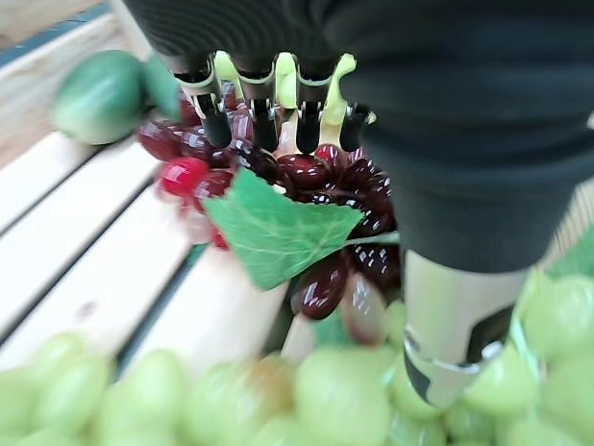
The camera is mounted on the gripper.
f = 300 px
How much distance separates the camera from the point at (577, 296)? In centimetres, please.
9.3 centimetres.

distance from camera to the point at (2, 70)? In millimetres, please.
246 millimetres.

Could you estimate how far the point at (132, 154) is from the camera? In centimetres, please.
24.5 centimetres.

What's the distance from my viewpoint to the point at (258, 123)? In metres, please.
0.171 metres.

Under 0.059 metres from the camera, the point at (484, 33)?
Yes.

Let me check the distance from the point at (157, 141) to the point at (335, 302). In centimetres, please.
15.0 centimetres.

